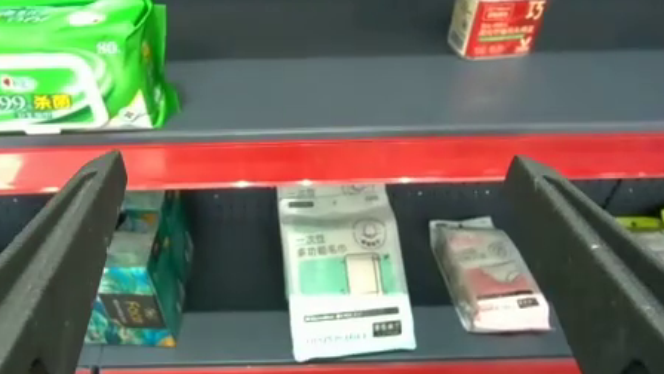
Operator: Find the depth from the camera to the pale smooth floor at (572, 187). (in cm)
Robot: No pale smooth floor visible
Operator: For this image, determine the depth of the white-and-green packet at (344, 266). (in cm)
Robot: Around 72 cm
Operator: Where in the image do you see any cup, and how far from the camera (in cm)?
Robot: Not in frame
